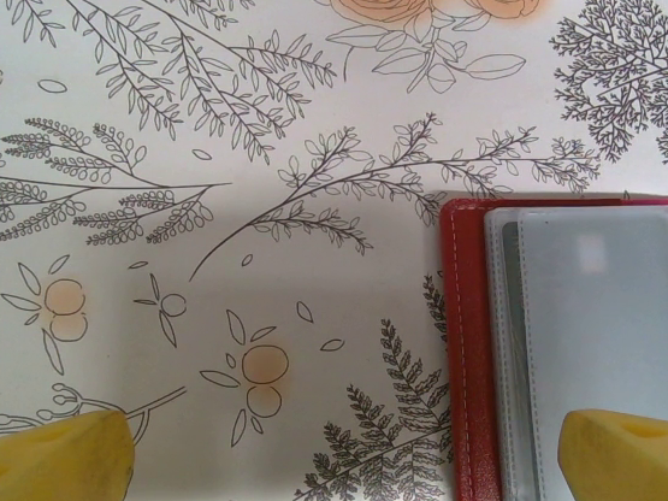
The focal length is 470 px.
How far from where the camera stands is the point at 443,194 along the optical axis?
142 mm

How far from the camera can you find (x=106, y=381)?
0.129 m

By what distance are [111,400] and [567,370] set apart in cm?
13.0

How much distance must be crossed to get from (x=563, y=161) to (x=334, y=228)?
0.077 m

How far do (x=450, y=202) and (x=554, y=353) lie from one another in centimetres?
5.4

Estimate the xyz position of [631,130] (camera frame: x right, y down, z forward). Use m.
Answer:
(0.098, -0.039, 0.149)

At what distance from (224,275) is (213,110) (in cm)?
4.9

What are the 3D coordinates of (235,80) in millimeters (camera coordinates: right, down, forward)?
(-30, -51, 143)

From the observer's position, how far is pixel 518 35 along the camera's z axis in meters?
0.151

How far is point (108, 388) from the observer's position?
12.9cm

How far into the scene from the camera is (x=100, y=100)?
14.0 cm

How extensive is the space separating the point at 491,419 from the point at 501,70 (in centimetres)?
10.8

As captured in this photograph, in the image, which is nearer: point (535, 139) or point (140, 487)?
point (140, 487)

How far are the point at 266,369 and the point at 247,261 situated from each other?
31 mm

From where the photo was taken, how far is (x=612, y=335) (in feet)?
0.453

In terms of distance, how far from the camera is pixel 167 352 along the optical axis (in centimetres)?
13.1

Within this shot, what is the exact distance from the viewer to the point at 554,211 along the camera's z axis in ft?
0.458

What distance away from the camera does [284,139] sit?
142 millimetres

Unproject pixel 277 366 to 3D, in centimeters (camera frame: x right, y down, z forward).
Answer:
(-1.6, 3.3, 13.2)
